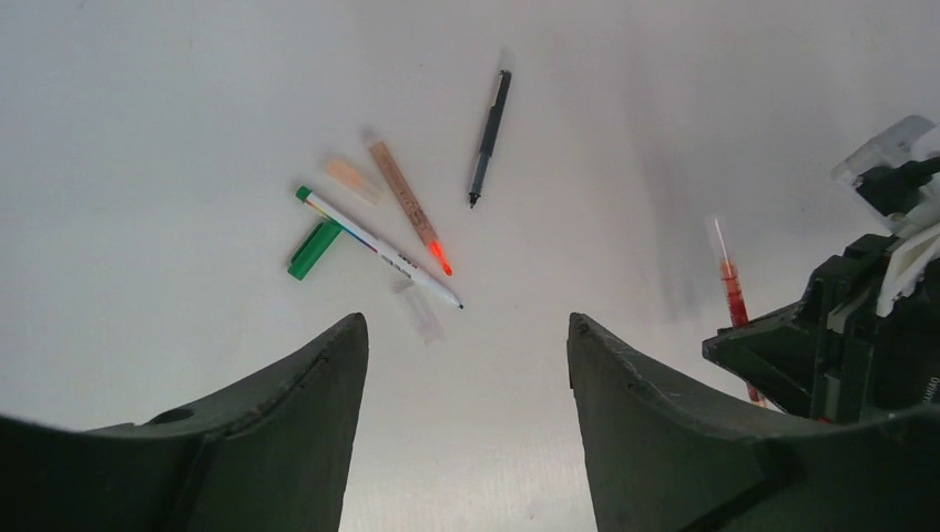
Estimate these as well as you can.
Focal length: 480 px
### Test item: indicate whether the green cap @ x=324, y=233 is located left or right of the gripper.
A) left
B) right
A

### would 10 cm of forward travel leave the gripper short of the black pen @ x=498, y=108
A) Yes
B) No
A

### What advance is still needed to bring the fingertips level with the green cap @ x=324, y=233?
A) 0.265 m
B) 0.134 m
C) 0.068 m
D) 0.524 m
B

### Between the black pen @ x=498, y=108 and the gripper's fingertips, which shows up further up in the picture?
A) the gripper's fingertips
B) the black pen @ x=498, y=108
B

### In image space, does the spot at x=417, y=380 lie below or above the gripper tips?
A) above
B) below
B

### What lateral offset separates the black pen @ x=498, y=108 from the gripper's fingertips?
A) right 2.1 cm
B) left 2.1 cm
A

